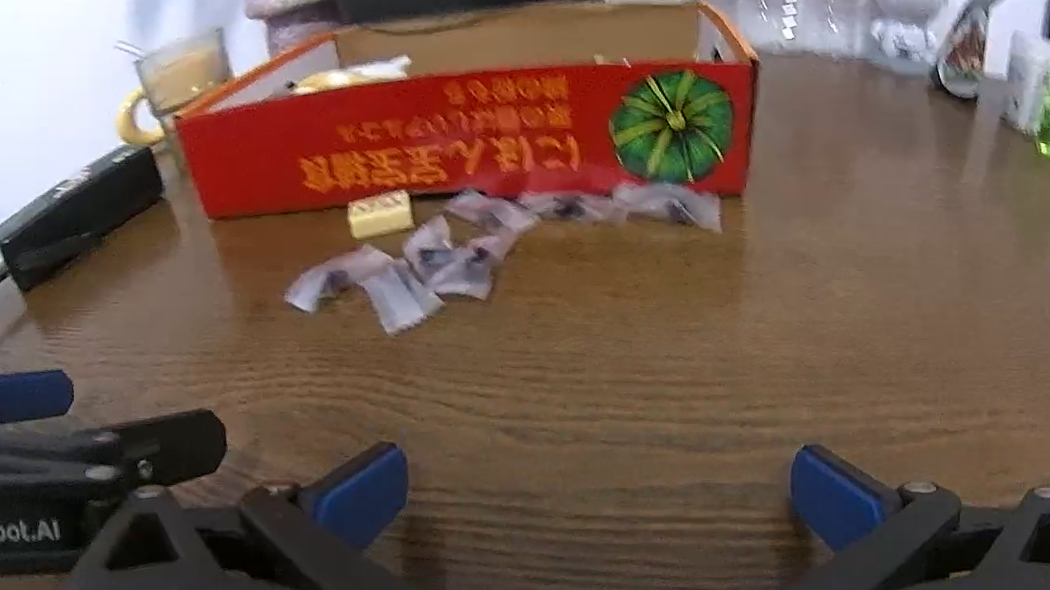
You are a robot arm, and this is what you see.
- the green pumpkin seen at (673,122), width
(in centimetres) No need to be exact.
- Around 6 centimetres, I'd say.
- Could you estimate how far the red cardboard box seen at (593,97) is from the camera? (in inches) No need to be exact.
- That's 10 inches.
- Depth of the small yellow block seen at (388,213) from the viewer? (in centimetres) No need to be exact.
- 28 centimetres or so.
